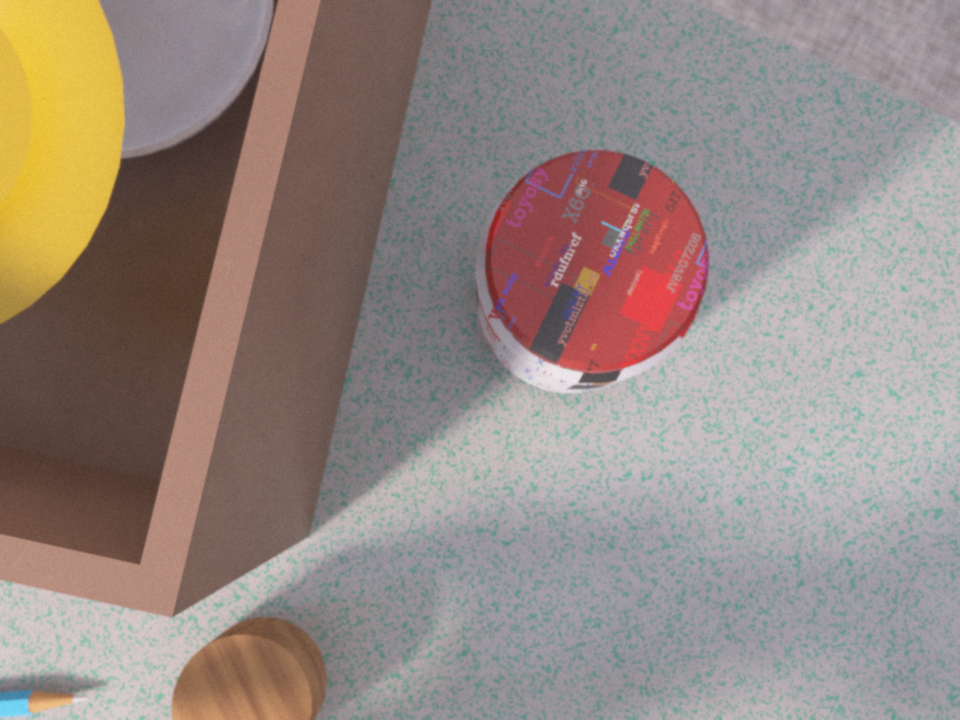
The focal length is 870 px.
Prompt: Am I right that the spot at x=839, y=137 is closer to the camera than the jar at x=589, y=271, or not?
Response: No.

Prompt: The spot at x=532, y=154: less than 0.2 m from camera?
Response: No.

Prompt: Is the spot at x=117, y=24 farther from the camera than the spot at x=569, y=218, or is it the other way around?
Response: spot at x=117, y=24

Prompt: Would the spot at x=201, y=21 be more than 0.3 m from the camera in this shot?
Response: Yes.

Prompt: Which would the camera see as farther away: the spot at x=25, y=347 or the spot at x=63, y=25?
Response: spot at x=25, y=347

Prompt: The spot at x=532, y=154 to the jar at x=589, y=271, how far, in meters?
Response: 0.119

